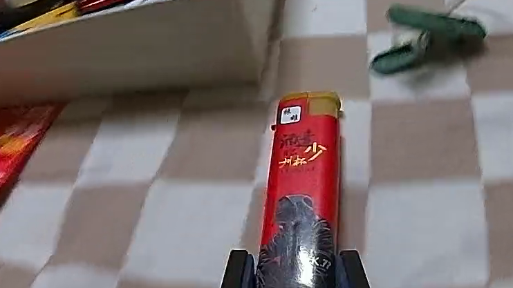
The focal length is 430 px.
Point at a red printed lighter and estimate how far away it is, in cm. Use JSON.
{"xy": [295, 273], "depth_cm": 11.0}
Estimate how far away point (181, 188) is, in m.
0.151
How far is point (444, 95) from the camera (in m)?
0.157
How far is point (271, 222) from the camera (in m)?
0.121
